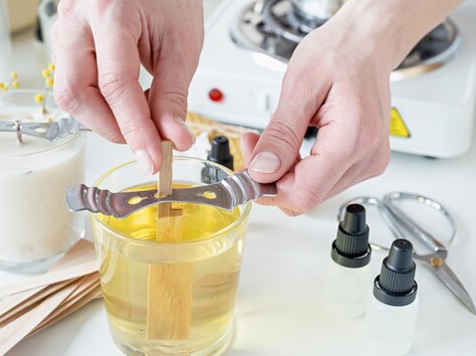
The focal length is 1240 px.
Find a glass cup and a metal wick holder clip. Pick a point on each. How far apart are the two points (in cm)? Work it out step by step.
Glass cup: pixel (170, 270), depth: about 62.8 cm
Metal wick holder clip: pixel (140, 200), depth: about 61.9 cm
Difference in the image plane: about 3.9 cm
Depth difference = 62.8 - 61.9 = 0.9 cm
Total distance = sqrt(difference in the image plane^2 + depth difference^2) = sqrt(3.9^2 + 0.9^2) = 4.0 cm
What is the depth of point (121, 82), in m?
0.62
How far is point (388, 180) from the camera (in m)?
0.81
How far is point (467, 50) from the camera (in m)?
0.86
